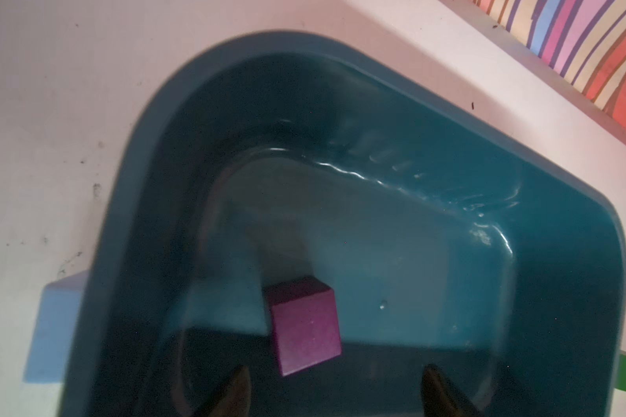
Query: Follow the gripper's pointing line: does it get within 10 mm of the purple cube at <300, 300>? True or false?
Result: false
